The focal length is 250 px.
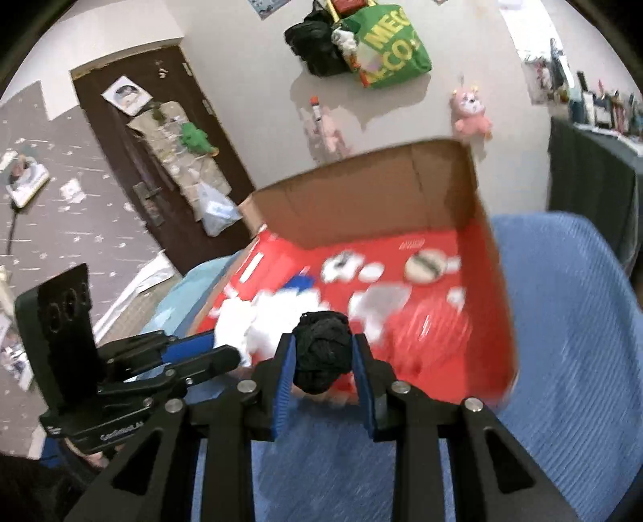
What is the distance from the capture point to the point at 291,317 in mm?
236

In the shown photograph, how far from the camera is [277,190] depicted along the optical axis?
14.96 inches

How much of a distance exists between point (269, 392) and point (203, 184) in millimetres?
1365

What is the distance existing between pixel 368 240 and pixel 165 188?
3.972ft

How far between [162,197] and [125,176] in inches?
10.03

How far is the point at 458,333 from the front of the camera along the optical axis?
0.17 metres

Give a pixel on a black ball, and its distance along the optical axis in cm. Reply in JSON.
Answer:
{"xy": [320, 351], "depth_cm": 11.4}

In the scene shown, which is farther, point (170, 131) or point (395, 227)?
point (170, 131)

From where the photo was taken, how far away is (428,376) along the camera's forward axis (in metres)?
0.19

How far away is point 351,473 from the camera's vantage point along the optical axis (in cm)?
15.4

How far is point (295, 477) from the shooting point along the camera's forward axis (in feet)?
0.54

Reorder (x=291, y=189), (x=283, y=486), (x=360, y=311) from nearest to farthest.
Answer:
1. (x=283, y=486)
2. (x=360, y=311)
3. (x=291, y=189)

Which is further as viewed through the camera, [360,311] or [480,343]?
[360,311]

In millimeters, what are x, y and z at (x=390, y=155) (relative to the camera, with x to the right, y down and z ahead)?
(89, -159, 281)

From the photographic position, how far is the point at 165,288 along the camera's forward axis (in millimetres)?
1021

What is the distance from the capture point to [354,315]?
281mm

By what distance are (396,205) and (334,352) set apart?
0.27 m

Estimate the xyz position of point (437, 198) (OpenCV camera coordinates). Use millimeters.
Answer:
(155, -109, 293)
